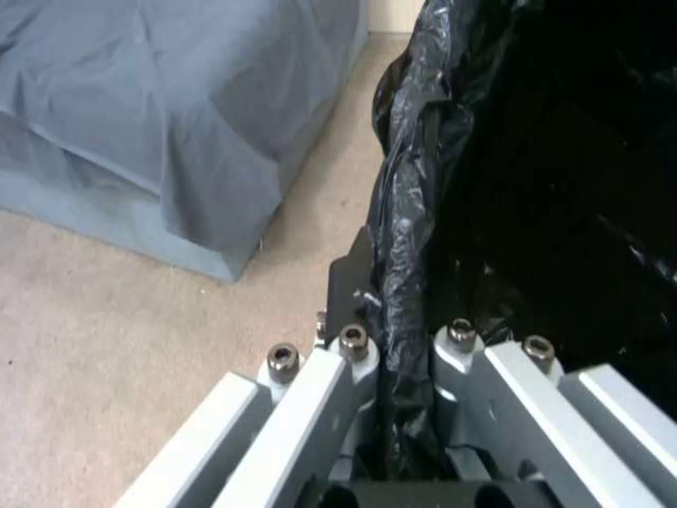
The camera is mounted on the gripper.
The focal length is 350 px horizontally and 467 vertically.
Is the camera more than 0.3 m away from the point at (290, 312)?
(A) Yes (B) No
(A)
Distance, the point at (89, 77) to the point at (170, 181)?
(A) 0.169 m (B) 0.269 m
(A)
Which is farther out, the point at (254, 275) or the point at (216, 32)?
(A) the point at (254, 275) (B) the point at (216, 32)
(A)
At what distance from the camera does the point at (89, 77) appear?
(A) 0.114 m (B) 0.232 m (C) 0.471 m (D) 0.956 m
(C)
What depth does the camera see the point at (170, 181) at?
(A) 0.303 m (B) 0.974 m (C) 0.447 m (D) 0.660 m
(C)
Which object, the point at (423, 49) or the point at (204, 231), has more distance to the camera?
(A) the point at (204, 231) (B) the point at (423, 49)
(A)
